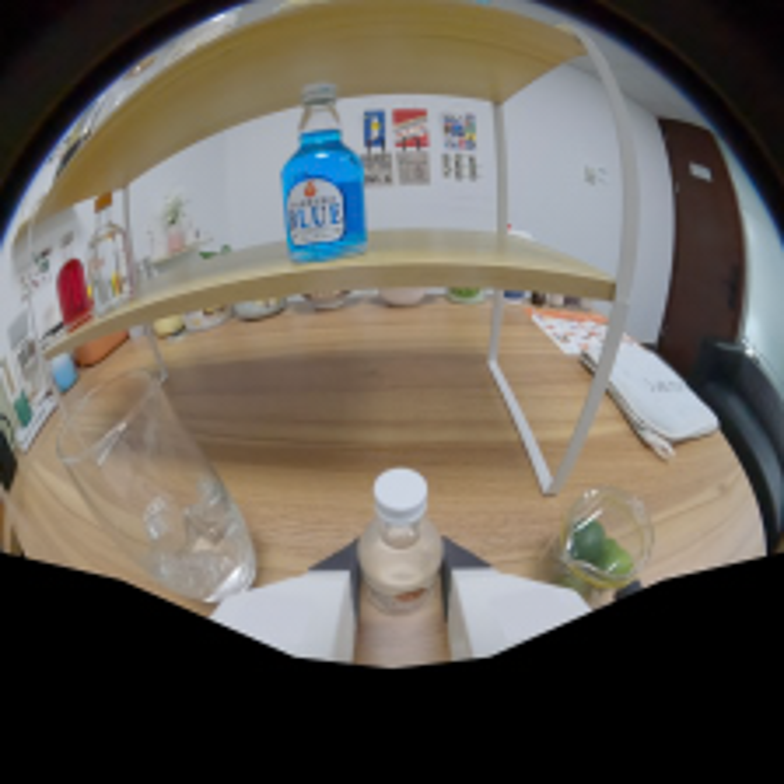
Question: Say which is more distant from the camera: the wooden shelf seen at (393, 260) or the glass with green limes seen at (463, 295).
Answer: the glass with green limes

